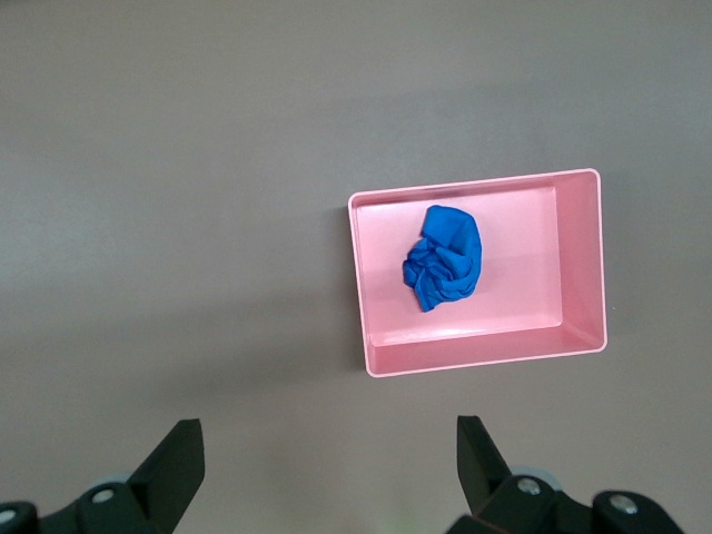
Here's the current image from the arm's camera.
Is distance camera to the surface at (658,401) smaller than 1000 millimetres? Yes.
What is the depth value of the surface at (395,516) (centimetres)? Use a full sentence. The estimated depth of the surface at (395,516) from the camera is 69.4 centimetres.
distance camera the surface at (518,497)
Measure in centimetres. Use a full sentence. Along the camera's viewing axis, the surface at (518,497) is 10.1 centimetres out.
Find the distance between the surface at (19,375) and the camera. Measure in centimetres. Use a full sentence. In camera coordinates, the surface at (19,375) has a depth of 65.5 centimetres.
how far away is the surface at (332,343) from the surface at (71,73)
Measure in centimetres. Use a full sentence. Measured point to point, the surface at (71,73) and the surface at (332,343) are 53.6 centimetres apart.
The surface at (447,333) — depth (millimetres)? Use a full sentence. Looking through the camera, the surface at (447,333) is about 655 millimetres away.
